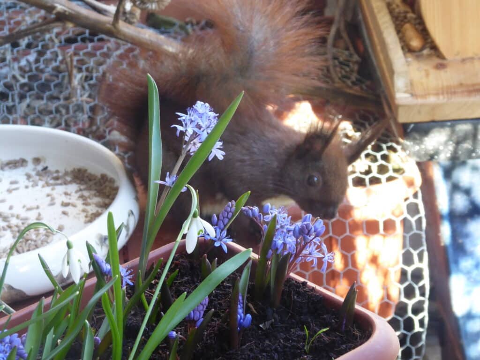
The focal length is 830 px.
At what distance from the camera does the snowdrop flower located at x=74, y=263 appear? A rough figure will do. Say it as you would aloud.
forty-eight centimetres
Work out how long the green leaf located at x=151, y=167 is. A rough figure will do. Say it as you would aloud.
twelve centimetres
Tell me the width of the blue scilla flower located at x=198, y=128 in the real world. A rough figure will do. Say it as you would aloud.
three centimetres
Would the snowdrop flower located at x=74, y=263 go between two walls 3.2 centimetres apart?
yes
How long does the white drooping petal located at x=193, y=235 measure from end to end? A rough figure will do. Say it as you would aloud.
two centimetres
